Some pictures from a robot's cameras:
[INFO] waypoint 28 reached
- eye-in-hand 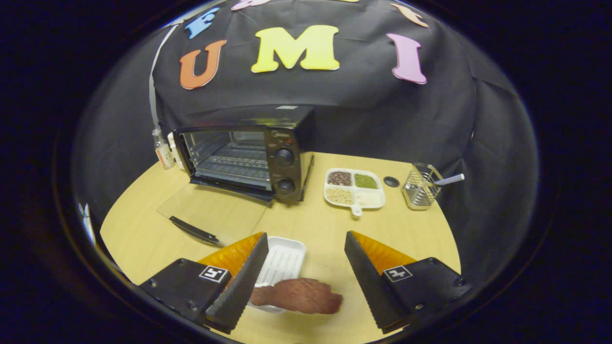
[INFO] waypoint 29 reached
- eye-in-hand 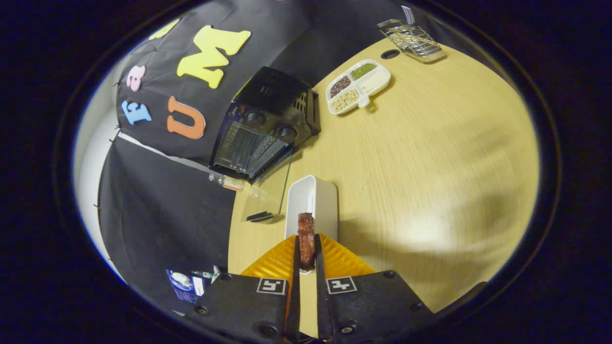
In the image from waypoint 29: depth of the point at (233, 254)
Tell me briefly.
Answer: Its depth is about 59.0 centimeters.
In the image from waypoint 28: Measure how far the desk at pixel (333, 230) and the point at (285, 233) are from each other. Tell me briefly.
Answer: I'd say 9.7 centimeters.
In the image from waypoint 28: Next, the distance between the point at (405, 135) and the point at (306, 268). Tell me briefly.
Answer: I'd say 66.5 centimeters.
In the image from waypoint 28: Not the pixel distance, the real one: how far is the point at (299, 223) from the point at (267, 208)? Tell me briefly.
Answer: Around 8.8 centimeters.
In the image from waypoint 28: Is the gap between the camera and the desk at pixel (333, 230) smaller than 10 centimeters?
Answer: No
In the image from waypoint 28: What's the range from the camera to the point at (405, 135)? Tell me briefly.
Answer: The point at (405, 135) sits about 56.3 centimeters away.
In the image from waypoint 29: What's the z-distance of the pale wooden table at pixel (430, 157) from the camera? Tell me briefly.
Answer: Looks like 13.6 centimeters.
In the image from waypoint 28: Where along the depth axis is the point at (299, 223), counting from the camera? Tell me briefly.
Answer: Depth: 31.2 centimeters.
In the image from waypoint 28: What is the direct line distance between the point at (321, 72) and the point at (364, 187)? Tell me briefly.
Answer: It comes to 49.5 centimeters.
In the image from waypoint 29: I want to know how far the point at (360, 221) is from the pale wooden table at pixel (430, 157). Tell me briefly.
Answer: Straight line: 12.9 centimeters.
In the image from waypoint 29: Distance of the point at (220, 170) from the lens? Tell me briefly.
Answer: Roughly 47.3 centimeters from the viewpoint.
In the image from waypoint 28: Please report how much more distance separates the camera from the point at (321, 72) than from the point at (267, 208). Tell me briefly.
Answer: The point at (321, 72) is 12.8 centimeters farther back.
